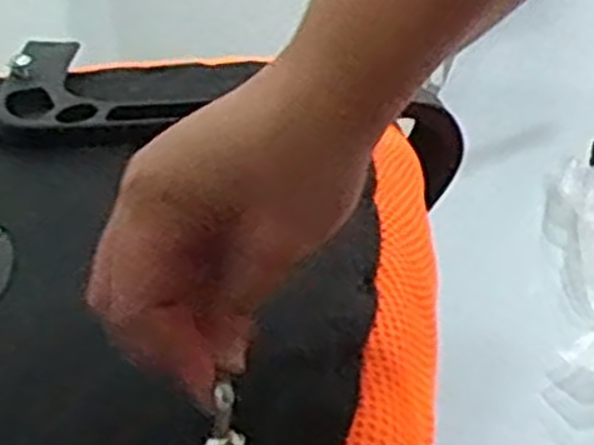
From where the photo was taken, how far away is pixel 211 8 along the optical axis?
1532 millimetres

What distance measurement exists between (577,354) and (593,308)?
0.343 ft

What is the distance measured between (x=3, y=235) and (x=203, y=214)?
198 mm

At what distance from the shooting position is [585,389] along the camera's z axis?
0.977 m

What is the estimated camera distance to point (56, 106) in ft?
1.731

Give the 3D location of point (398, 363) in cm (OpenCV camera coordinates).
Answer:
(3.7, 5.1, 33.6)

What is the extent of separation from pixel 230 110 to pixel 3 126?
0.853 feet

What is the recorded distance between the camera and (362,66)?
0.956 ft

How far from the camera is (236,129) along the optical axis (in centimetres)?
29.5

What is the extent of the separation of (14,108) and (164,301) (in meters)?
0.294

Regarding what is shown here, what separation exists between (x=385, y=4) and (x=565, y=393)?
778 mm

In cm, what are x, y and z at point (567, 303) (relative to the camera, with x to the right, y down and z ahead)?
(33.8, 10.4, 111.6)

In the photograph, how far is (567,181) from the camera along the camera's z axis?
1190 mm

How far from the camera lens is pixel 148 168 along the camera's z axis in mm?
296

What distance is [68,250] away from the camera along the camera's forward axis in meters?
0.433

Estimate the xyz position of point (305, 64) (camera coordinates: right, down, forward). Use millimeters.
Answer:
(3, -52, 299)

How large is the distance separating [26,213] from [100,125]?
69 millimetres

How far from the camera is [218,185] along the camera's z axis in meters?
0.285
